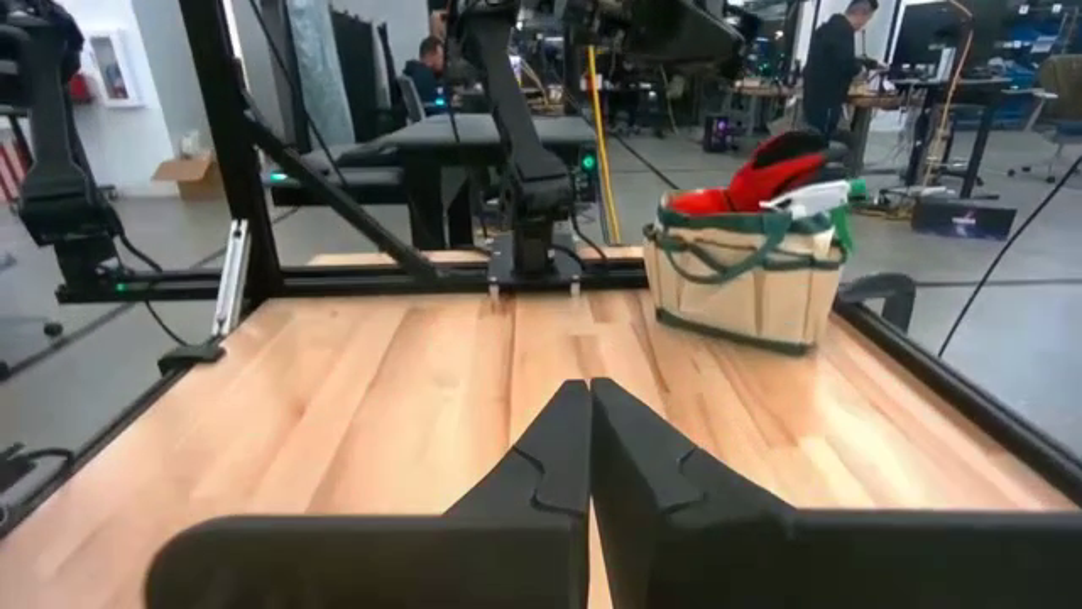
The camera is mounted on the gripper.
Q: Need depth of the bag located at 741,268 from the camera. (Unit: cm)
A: I'd estimate 53.6 centimeters.
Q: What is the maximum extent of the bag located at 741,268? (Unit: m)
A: It's about 0.196 meters long.
